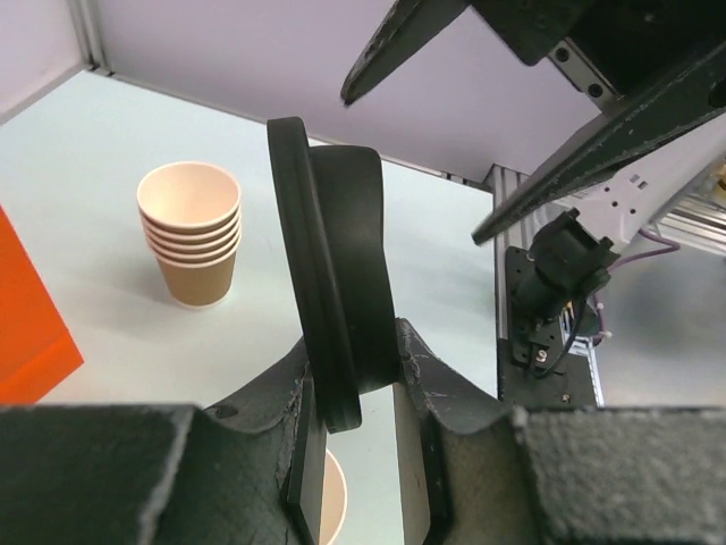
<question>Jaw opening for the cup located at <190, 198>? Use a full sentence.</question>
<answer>The breadth of the cup located at <190, 198> is about 8.6 cm.</answer>
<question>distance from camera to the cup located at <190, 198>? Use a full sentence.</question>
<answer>The picture puts the cup located at <190, 198> at a depth of 43.3 cm.</answer>
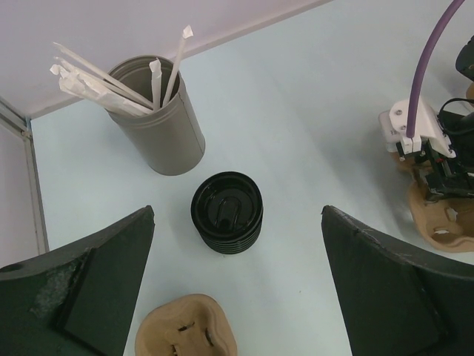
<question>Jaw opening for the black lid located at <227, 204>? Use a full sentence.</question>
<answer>The breadth of the black lid located at <227, 204> is about 8.7 cm.</answer>
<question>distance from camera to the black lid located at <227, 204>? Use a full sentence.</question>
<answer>The picture puts the black lid located at <227, 204> at a depth of 36.8 cm.</answer>
